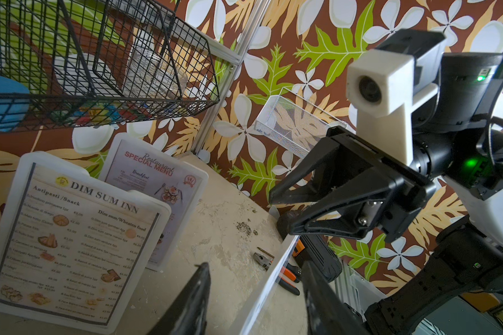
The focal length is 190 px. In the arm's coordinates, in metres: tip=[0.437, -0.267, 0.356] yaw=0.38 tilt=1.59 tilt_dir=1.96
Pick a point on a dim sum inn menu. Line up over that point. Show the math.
Dim sum inn menu: at (79, 232)
Where the gripper would land: below the picture
Error right in the picture ≈ -0.155 m
Error up in the picture ≈ 0.118 m
Picture right, in the arm's axes = (cos(yaw), sin(yaw)) = (cos(0.38), sin(0.38)) = (0.929, 0.371)
Picture up, in the arm's axes = (-sin(yaw), cos(yaw)) = (-0.371, 0.929)
Move = error right × picture right + error up × picture up = -0.155 × (0.929, 0.371) + 0.118 × (-0.371, 0.929) = (-0.188, 0.052) m
Goal = tip + move = (0.437, -0.267) + (-0.188, 0.052) = (0.249, -0.215) m
Length of the move = √((-0.188)² + 0.052²) = 0.195 m
Lined up to begin with (within 0.02 m)? 0.195 ≥ 0.02, so no
